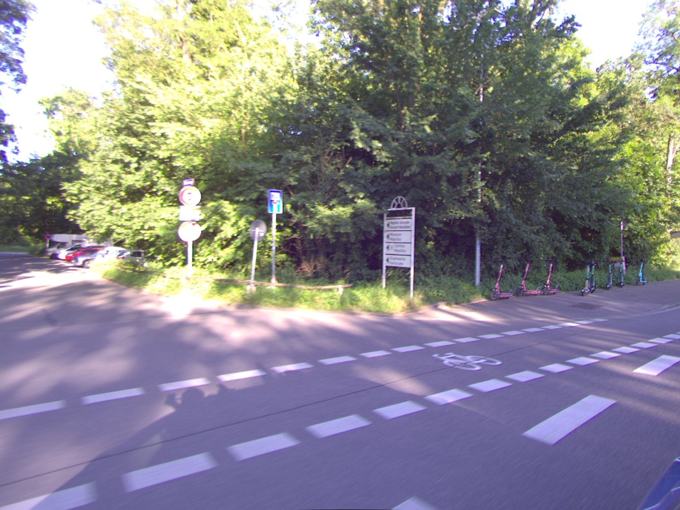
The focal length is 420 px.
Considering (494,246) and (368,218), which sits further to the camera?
(494,246)

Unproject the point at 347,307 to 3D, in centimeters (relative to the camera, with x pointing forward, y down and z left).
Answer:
(1053, 125, -21)

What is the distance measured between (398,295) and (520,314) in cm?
301

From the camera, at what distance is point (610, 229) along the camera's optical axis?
19573mm

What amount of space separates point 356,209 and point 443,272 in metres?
3.87

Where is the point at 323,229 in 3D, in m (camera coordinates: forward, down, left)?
(12.25, -0.72, 0.47)

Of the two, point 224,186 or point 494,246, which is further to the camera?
point 224,186

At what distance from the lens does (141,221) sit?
16.3 meters

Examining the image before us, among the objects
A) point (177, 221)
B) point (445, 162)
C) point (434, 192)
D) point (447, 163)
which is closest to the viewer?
point (445, 162)

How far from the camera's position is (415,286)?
12344 millimetres

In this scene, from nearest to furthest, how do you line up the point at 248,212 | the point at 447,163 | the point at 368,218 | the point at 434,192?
the point at 447,163, the point at 434,192, the point at 368,218, the point at 248,212

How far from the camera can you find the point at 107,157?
17.8 metres

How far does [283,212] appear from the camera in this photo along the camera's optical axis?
565 inches

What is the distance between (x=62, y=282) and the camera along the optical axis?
17.8m

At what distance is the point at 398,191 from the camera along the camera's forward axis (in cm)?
1216

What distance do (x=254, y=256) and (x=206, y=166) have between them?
6.00 m

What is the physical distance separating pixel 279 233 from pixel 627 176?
53.2 feet

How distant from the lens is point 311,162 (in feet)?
47.4

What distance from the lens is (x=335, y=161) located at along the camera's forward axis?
1496 centimetres

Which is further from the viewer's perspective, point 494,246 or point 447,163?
point 494,246

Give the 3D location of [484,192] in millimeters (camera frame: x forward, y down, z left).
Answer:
(14176, -2041, -4907)

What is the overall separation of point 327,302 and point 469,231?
7.07 metres

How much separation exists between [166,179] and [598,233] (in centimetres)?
2037
